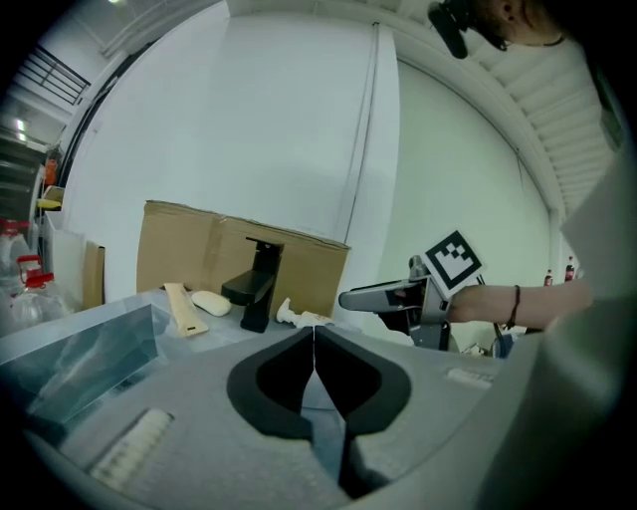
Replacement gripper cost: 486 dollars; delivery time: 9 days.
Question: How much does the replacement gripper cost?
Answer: The replacement gripper costs 486 dollars.

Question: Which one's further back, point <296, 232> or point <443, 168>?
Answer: Point <443, 168>, I'd say.

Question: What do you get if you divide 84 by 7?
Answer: 12

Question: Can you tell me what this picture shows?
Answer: A fisheye view over a gripper's dark jaws shows a table with a cardboard box, a black stand and some small pale items, while a person's arm reaches in from the right beside a device with a black-and-white square marker.

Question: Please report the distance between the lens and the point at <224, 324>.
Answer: Roughly 9.2 inches from the viewpoint.

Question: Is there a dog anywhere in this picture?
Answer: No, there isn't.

